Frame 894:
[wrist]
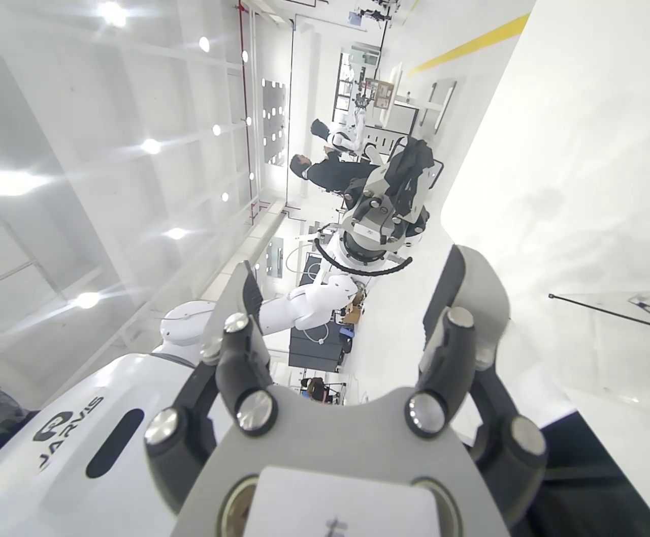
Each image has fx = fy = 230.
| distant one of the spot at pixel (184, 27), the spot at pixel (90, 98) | spot at pixel (184, 27) |
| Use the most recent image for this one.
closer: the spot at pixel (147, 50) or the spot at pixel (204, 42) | spot at pixel (147, 50) |
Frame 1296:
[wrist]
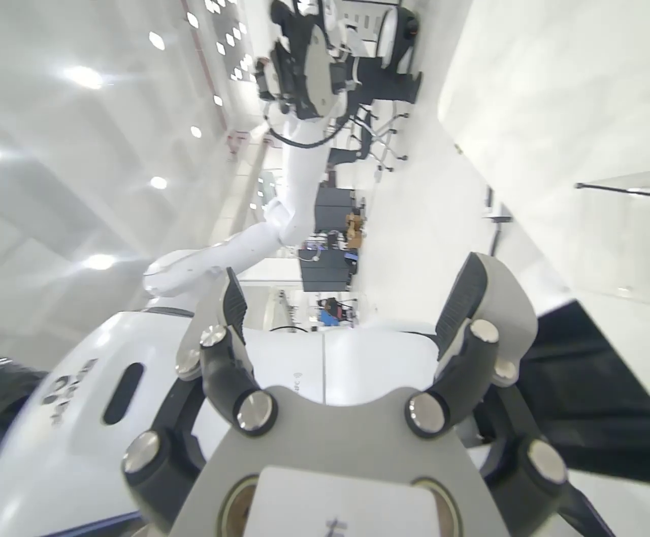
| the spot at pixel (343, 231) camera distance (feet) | 15.5 |
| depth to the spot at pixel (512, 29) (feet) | 1.0 |
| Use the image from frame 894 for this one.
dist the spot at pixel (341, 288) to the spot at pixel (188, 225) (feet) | 18.2 |
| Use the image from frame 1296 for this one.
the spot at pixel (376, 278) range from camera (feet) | 12.2 |
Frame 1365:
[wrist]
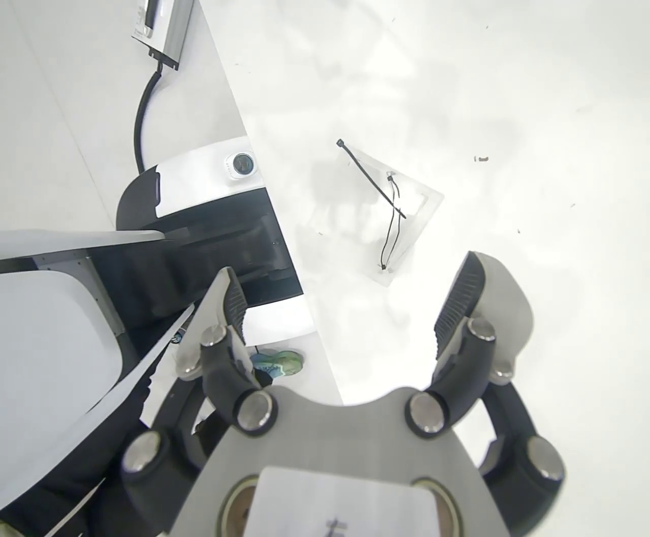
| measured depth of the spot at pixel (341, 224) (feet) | 0.8 |
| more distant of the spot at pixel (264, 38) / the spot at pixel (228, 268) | spot at pixel (264, 38) |
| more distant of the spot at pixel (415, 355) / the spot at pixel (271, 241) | spot at pixel (271, 241) |
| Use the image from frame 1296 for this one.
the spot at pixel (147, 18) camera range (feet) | 12.7 |
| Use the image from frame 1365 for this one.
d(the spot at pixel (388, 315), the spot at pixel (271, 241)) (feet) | 1.7 |
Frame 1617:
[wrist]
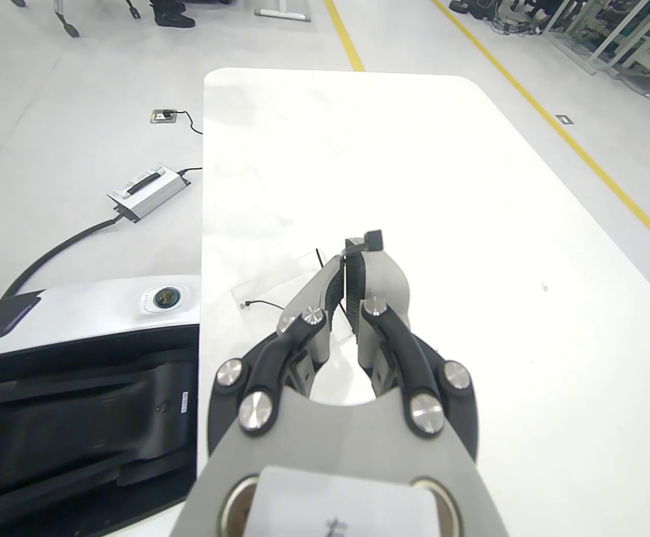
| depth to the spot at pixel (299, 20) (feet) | 6.9 |
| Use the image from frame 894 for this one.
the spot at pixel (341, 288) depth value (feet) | 1.2 |
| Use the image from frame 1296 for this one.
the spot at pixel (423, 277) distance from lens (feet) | 6.8 |
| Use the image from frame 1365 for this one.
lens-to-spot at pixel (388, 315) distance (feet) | 0.8 |
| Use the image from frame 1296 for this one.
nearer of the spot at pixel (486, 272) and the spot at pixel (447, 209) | spot at pixel (486, 272) |
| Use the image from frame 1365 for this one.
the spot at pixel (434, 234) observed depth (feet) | 0.7 |
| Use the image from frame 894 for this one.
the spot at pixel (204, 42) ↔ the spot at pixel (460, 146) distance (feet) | 18.3 |
